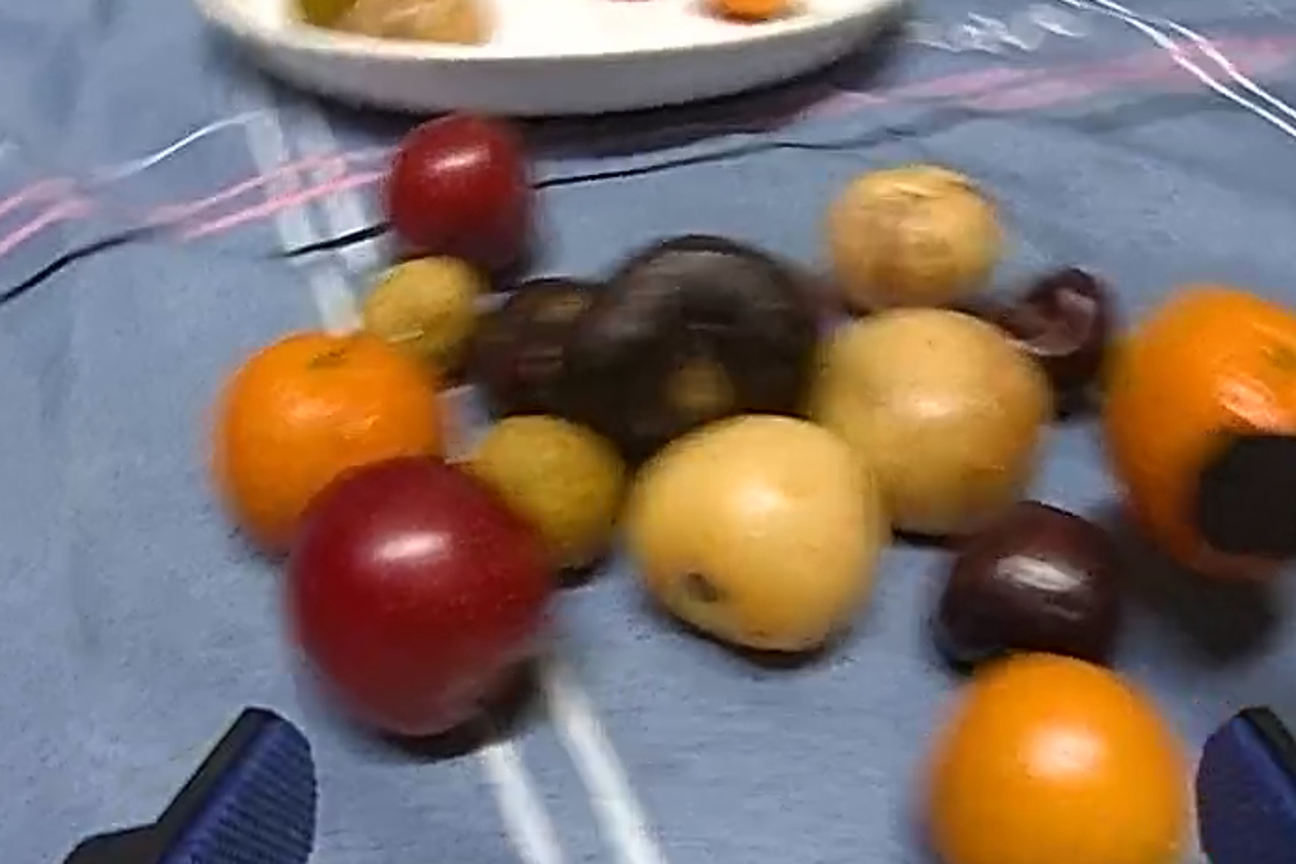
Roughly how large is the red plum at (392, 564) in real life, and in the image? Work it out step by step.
True size ≈ 4.2 cm
Opposite edges: (330, 486), (506, 705)
Size in pixels = sqrt((506 - 330)^2 + (705 - 486)^2) = 281 px
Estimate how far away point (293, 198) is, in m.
0.287
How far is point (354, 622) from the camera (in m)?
0.151
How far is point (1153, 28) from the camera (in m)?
0.411
